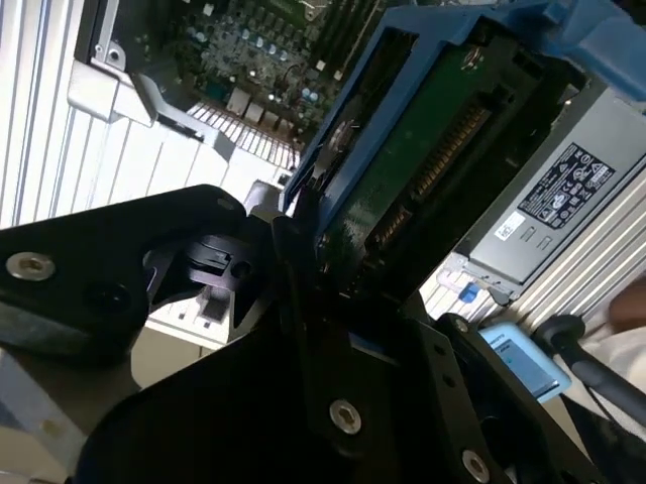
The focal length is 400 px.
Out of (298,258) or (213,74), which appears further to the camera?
(213,74)

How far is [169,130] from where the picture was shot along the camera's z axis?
305 millimetres

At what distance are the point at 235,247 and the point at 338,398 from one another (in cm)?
4.9

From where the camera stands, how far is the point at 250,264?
103 millimetres

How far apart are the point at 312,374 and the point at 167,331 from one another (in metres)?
0.610

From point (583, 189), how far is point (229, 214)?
33.3 centimetres

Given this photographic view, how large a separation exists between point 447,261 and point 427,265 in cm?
26.7

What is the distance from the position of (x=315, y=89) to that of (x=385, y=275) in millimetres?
361

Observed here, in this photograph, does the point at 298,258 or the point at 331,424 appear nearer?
the point at 331,424

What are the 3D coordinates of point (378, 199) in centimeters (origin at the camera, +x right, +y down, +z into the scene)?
(1.4, -1.2, 10.2)

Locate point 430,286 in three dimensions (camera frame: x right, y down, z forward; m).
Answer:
(0.156, 0.061, 0.581)

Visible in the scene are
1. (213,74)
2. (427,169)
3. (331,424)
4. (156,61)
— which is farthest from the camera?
(213,74)

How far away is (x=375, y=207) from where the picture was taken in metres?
0.101

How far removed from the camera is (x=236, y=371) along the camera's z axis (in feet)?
0.231

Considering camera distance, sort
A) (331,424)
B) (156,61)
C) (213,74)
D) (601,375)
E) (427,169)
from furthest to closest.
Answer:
(601,375), (213,74), (156,61), (427,169), (331,424)

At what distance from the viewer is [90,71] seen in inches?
10.58

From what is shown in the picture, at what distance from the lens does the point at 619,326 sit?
0.828m

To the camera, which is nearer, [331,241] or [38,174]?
[331,241]

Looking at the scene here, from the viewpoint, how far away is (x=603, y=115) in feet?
0.980

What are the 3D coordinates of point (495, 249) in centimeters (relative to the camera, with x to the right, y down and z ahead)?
(15.3, 0.4, 35.4)

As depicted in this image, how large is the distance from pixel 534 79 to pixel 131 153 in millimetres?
482

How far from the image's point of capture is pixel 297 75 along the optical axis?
409 mm

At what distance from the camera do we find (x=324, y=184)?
0.137 meters
